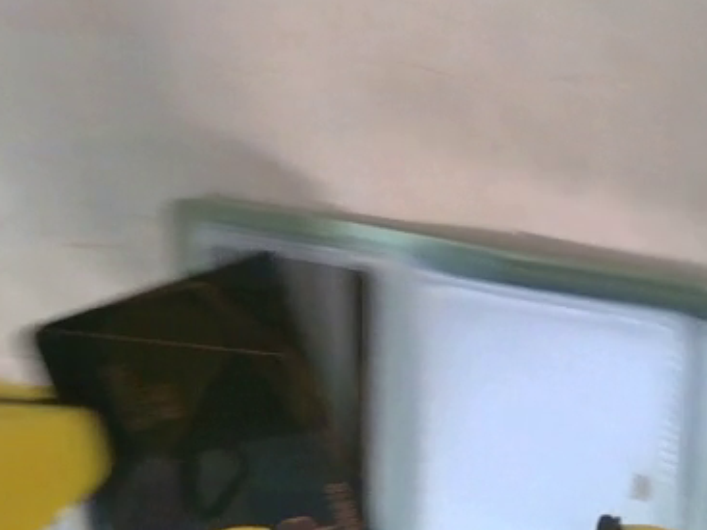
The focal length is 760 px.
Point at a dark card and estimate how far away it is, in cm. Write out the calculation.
Location: (193, 369)
Edges: (94, 501), (332, 422)
Apparent size = √((332 - 94)² + (501 - 422)²) = 251 px
Real size ≈ 5.3 cm
Depth = focal length × real size / apparent size = 760 × 5.3 / 251 = 16.0 cm
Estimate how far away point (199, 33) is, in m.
0.191
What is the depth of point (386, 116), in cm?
16.1
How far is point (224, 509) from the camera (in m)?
0.169
